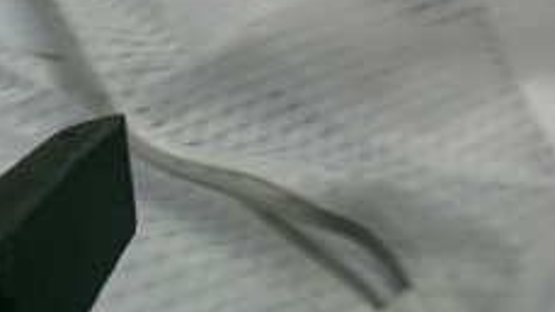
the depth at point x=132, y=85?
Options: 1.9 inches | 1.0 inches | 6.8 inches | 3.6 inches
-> 6.8 inches
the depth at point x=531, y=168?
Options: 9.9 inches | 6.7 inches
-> 6.7 inches
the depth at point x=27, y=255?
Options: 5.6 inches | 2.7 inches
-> 2.7 inches
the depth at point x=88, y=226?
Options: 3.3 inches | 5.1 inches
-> 3.3 inches
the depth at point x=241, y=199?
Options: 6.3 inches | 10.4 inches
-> 6.3 inches
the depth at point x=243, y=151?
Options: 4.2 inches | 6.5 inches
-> 6.5 inches
